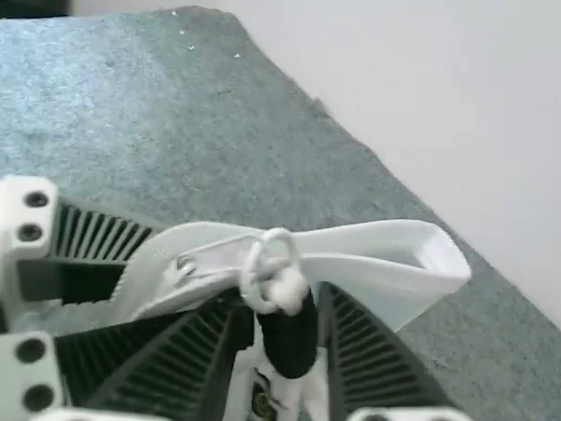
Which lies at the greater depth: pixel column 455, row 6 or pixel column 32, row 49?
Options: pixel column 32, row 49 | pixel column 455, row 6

pixel column 32, row 49

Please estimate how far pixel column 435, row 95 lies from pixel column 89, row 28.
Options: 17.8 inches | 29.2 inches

17.8 inches

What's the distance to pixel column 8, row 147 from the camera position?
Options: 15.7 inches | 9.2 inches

15.7 inches

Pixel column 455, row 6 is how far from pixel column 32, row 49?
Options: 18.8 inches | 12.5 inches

18.8 inches

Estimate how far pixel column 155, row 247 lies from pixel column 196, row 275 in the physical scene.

0.8 inches

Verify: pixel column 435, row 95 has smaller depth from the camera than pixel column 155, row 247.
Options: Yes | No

No

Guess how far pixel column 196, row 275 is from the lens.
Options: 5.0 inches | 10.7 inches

5.0 inches

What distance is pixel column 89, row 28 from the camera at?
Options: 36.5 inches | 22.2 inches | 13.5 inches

22.2 inches

